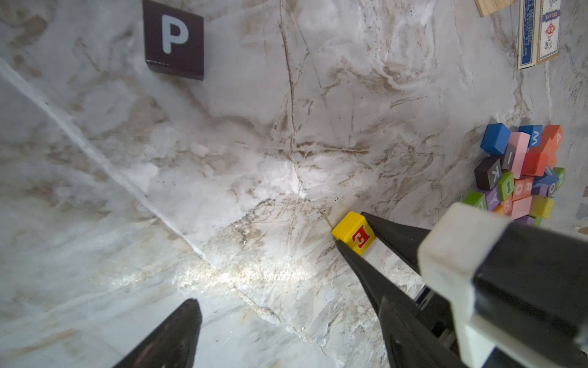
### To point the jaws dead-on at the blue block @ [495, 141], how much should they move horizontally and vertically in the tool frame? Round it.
10 inches to the right, 1 inch up

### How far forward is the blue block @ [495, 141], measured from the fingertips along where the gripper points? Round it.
about 8 inches

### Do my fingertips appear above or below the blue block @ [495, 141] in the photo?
below

